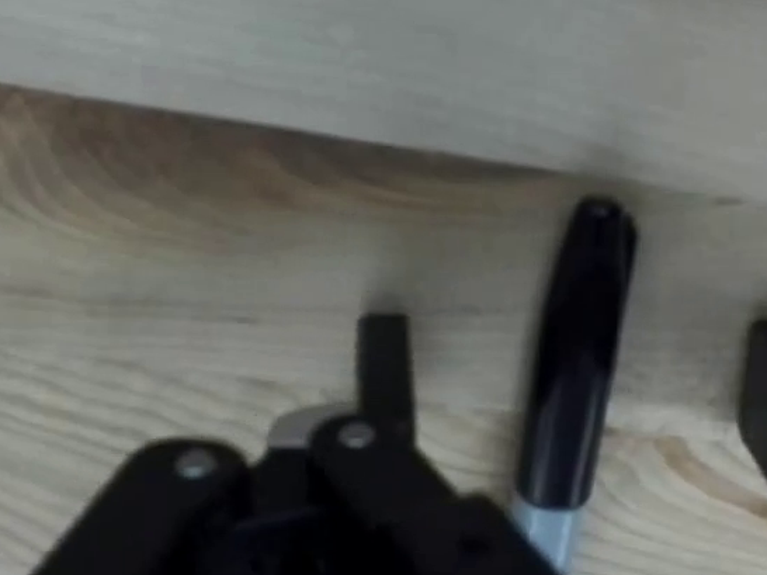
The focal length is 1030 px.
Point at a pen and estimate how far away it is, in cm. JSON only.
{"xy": [565, 437], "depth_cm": 16.3}
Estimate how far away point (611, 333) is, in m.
0.160
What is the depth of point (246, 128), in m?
0.152
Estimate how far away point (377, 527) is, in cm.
10.2
